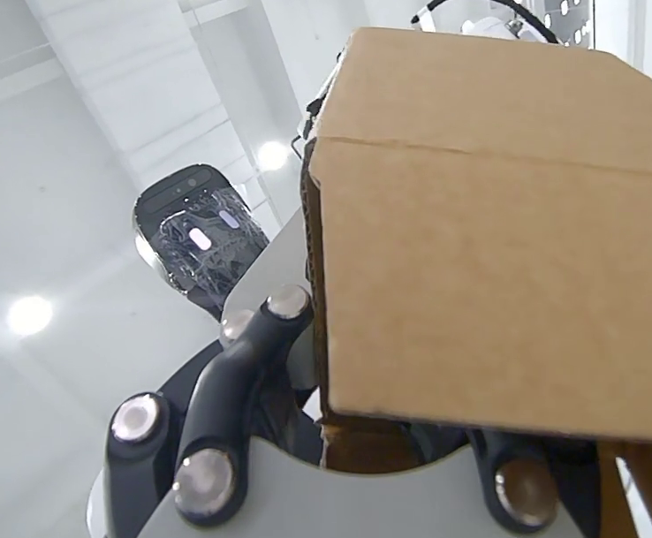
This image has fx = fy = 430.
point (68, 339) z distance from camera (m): 3.36
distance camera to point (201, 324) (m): 4.06
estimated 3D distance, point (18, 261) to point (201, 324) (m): 1.49
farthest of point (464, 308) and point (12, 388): point (12, 388)
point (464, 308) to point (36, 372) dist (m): 3.87
